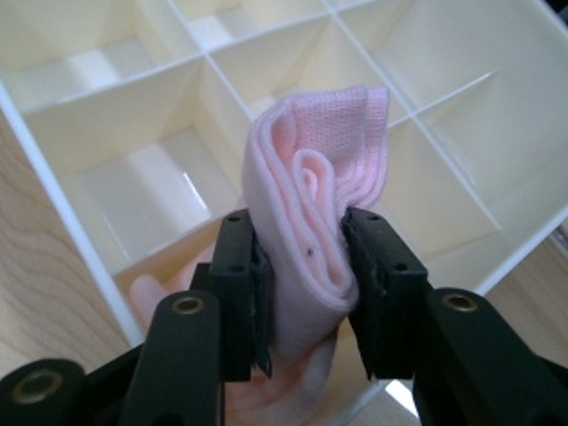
(1) Estimate how far from the lens the surface at column 284, row 228 is. (Unit: centimeters) Leave out the unit.
Solution: 8.3
(2) Please estimate how far the surface at column 298, row 356 lies from the surface at column 284, row 228. (Unit: centimeters) Leave out the unit.
Solution: 3.0
(3) Can you tell if the surface at column 53, row 20 is more than 37 centimeters away from the camera? (Y/N)
Solution: N
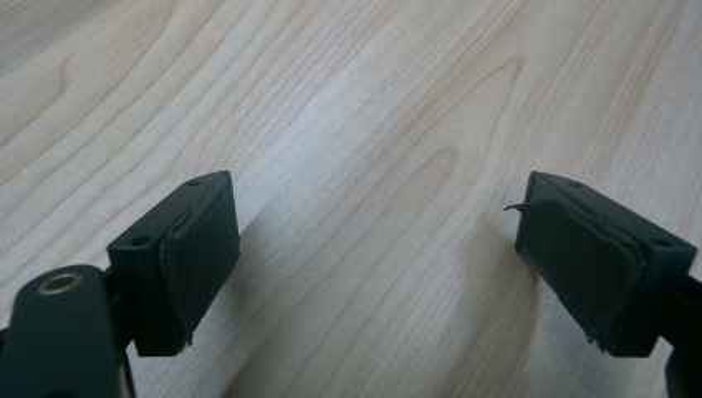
(4) Estimate how far from the lens the surface at column 381, row 266 is. (Unit: centimeters) Leave out the unit.
Solution: 9.9
(5) Please estimate how far the surface at column 333, row 88 lies from the surface at column 381, row 266. (Unit: centimeters) Leave out the unit.
Solution: 6.4
(6) Can you tell if the surface at column 676, row 179 is more than 6 centimeters away from the camera? (Y/N)
Solution: Y
